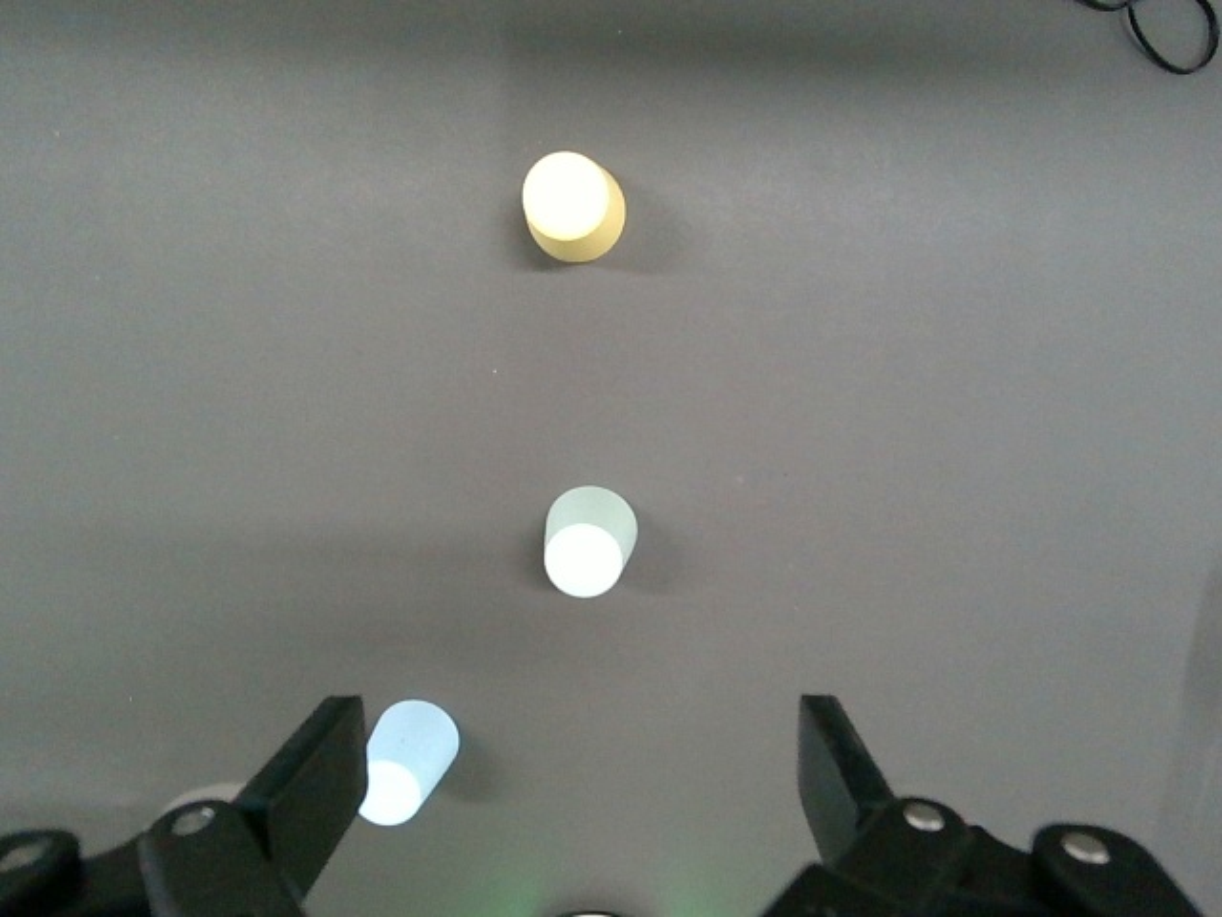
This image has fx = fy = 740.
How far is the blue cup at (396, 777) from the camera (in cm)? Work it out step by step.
Physical size ~ 10.1 cm
Edge pixels: (374, 822), (432, 706)
Apparent size = sqrt((432 - 374)**2 + (822 - 706)**2) = 130 px
Depth = focal length * physical size / apparent size = 740 * 10.1 / 130 = 57.5 cm
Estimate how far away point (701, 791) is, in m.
0.661
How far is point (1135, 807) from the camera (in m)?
0.649
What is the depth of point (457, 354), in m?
0.593
